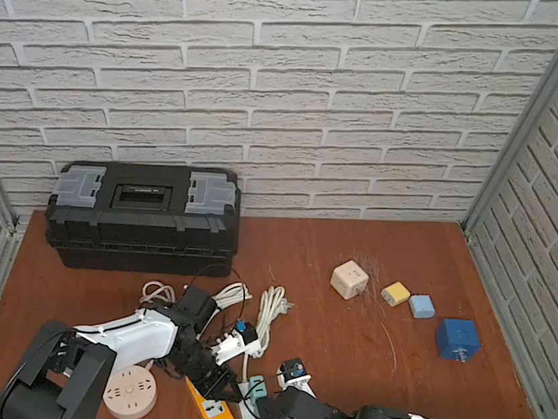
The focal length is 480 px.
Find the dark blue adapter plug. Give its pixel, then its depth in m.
(457, 340), 0.963 m
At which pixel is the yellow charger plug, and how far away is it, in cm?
(394, 295), 107.3 cm
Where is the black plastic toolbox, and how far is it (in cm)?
(137, 219), 99.8 cm
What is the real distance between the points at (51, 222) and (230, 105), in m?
0.451
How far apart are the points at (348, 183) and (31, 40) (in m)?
0.762
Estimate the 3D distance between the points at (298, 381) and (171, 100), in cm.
63.8
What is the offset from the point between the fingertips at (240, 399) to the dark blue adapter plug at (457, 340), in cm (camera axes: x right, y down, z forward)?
43.6, -10.0, 6.9
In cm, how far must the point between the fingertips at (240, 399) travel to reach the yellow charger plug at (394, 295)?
43.5
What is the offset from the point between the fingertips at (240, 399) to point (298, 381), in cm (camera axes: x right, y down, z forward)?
8.0, -7.2, -16.2
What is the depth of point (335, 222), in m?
1.251
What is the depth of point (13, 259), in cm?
116.7
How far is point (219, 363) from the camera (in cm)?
83.8
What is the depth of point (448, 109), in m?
1.033
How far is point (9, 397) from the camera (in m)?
0.526
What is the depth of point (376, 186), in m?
1.195
